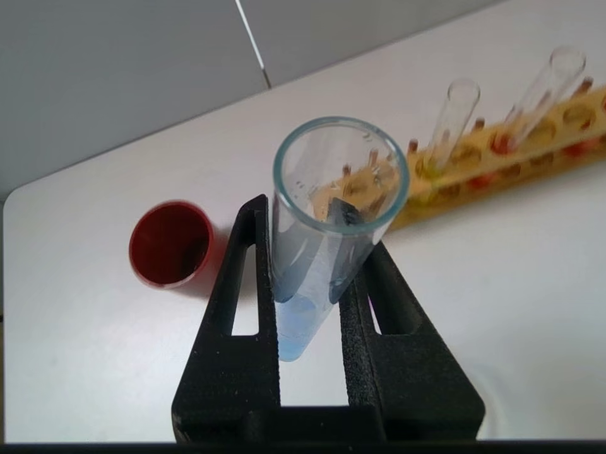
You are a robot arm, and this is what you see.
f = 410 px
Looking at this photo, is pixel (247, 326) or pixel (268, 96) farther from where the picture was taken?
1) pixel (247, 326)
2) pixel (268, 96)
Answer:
2) pixel (268, 96)
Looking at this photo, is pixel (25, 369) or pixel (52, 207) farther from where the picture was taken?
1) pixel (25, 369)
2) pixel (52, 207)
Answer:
2) pixel (52, 207)
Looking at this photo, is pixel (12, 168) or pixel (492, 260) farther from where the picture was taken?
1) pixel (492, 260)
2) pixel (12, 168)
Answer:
2) pixel (12, 168)
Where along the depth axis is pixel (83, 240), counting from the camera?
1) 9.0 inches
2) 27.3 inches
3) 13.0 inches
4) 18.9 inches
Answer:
4) 18.9 inches
